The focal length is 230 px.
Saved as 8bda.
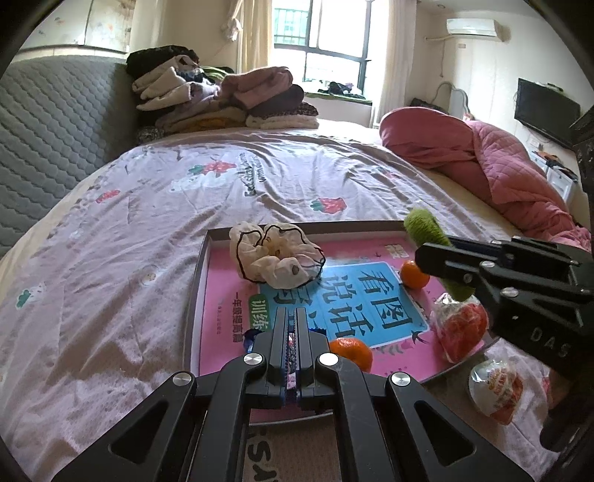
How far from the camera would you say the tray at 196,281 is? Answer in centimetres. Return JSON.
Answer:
{"estimate_cm": 21.1}
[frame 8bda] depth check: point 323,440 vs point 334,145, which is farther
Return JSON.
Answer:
{"estimate": "point 334,145"}
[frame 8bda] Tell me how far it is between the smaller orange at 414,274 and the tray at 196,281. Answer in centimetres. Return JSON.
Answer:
{"estimate_cm": 23.5}
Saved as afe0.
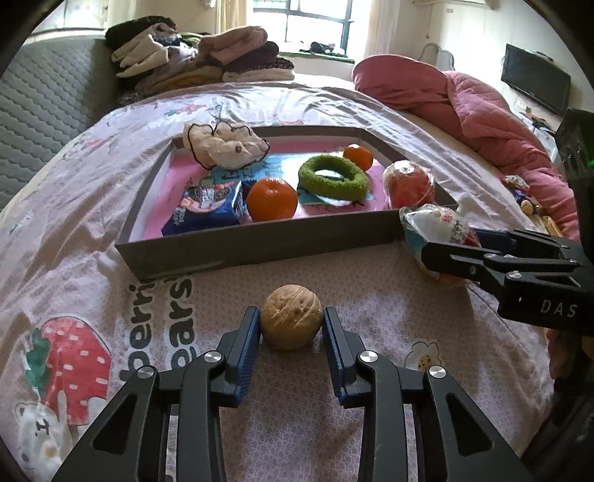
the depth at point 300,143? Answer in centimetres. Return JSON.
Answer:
{"estimate_cm": 31.6}
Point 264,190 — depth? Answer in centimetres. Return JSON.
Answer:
{"estimate_cm": 16.7}
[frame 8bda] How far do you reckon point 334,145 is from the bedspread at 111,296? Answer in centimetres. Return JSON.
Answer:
{"estimate_cm": 73.7}
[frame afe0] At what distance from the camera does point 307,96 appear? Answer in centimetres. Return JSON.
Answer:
{"estimate_cm": 55.0}
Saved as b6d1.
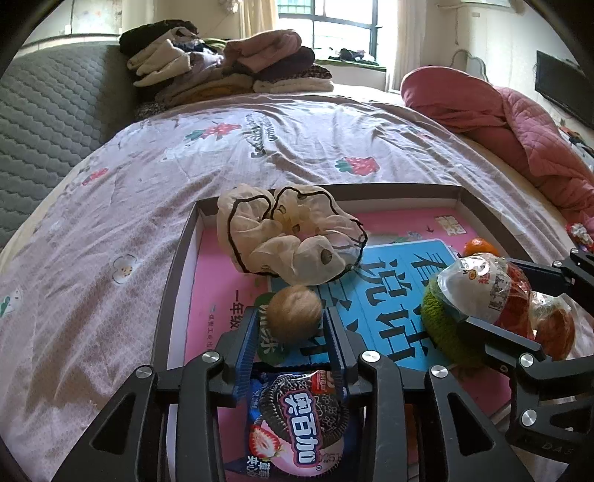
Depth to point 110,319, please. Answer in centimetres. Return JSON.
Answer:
{"estimate_cm": 13.1}
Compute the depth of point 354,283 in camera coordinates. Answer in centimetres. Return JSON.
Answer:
{"estimate_cm": 15.9}
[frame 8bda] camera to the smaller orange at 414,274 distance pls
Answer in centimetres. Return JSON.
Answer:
{"estimate_cm": 23.5}
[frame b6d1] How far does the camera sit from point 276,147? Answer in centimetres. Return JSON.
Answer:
{"estimate_cm": 32.8}
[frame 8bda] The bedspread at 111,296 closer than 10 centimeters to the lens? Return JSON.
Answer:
{"estimate": false}
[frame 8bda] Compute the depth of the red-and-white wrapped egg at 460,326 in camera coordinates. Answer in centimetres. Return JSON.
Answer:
{"estimate_cm": 15.7}
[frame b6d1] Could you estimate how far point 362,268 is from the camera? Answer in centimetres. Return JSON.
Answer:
{"estimate_cm": 16.9}
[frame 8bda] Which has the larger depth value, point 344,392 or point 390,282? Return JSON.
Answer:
{"estimate": "point 390,282"}
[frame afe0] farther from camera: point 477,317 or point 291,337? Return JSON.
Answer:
{"estimate": "point 477,317"}
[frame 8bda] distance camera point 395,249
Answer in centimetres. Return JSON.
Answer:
{"estimate_cm": 30.8}
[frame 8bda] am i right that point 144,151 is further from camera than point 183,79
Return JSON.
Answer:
{"estimate": false}
